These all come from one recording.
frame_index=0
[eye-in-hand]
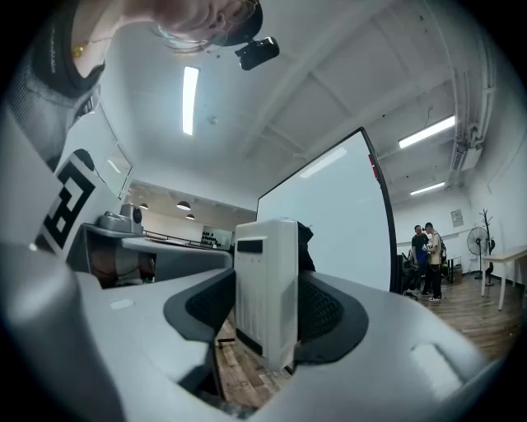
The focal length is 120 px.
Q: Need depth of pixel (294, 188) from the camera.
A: Around 35.9 inches.
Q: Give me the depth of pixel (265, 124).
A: Around 106.9 inches.
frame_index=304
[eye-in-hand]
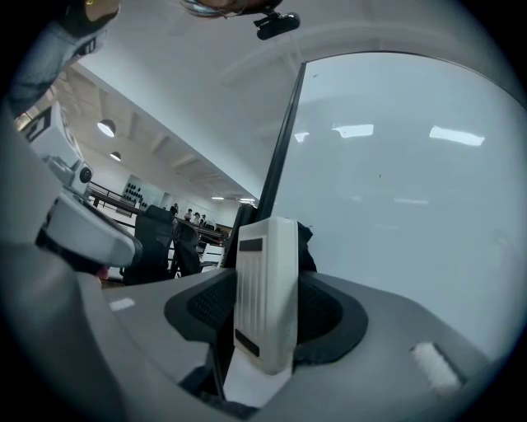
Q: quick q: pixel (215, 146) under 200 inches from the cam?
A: Yes.
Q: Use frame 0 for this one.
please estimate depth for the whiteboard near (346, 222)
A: Around 20.3 inches.
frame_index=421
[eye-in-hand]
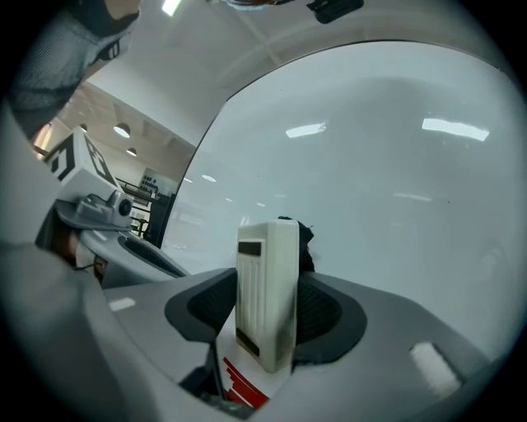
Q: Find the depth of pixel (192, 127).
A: Around 79.9 inches.
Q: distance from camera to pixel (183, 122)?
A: Around 73.6 inches.
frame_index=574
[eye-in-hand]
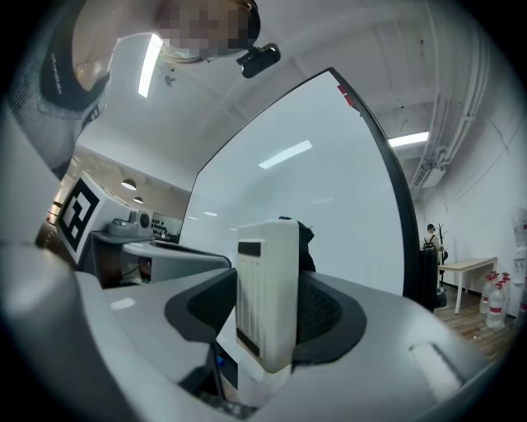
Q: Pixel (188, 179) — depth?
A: Around 113.1 inches.
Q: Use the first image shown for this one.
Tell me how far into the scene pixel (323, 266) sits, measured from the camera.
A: Around 23.1 inches.
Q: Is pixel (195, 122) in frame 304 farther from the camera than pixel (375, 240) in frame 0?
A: Yes.
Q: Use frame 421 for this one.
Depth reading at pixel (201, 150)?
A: Around 17.8 inches.
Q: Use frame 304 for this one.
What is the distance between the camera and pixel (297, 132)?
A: Around 7.4 inches.
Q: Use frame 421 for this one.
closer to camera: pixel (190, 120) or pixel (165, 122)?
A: Pixel (165, 122).
